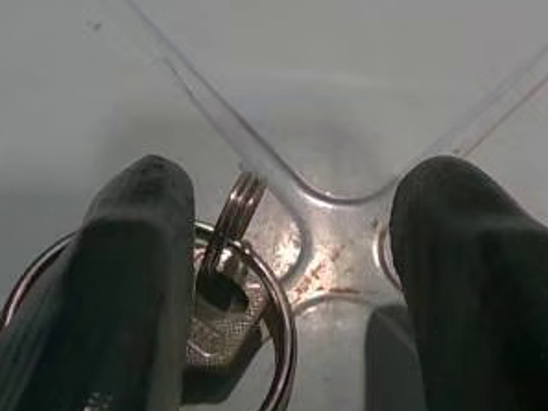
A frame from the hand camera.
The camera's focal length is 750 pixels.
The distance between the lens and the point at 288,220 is twelve centimetres.
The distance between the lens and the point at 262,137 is fourteen centimetres.
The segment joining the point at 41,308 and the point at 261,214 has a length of six centimetres.
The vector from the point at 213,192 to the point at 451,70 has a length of six centimetres.
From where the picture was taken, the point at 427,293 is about ten centimetres away.
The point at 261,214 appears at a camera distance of thirteen centimetres.
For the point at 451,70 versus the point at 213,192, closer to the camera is the point at 213,192.
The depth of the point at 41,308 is seven centimetres.
